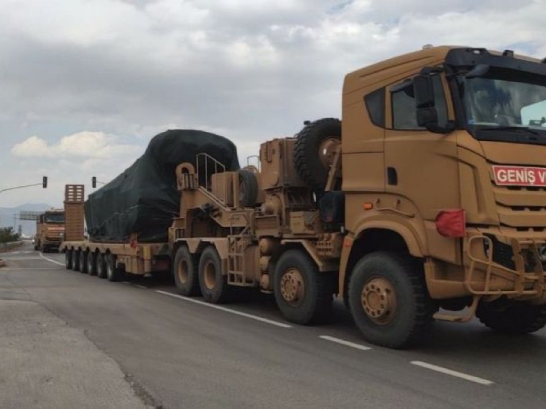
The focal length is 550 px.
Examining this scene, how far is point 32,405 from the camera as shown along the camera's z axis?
4.45 m

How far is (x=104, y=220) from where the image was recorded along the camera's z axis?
662 inches

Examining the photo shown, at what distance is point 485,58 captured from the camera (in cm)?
644

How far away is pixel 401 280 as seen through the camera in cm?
660

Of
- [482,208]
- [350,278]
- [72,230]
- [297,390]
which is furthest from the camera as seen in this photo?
[72,230]

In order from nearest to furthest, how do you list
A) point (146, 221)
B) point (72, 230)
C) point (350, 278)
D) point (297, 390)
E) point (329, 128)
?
point (297, 390)
point (350, 278)
point (329, 128)
point (146, 221)
point (72, 230)

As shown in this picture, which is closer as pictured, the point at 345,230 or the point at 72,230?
the point at 345,230

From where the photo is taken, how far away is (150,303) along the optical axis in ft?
35.8

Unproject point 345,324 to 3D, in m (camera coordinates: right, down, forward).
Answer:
(1.12, 1.85, 8.66)

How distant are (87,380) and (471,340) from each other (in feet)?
16.6

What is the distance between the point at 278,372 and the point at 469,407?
1826 mm

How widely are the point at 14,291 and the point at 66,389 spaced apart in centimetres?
871

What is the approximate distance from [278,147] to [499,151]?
13.1 ft

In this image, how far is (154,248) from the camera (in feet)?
45.7

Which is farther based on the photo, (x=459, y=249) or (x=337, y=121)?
(x=337, y=121)

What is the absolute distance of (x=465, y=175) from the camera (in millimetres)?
6100

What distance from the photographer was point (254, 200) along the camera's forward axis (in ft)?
36.1

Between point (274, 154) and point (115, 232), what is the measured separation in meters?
7.80

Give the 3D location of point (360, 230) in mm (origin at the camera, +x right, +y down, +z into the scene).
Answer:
(1115, 339, 7180)

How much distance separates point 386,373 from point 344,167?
2985 millimetres

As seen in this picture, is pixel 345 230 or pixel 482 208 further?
pixel 345 230

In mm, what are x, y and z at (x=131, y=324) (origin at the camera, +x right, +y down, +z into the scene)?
(-2154, 1826, 8310)

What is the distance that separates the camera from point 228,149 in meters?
14.2
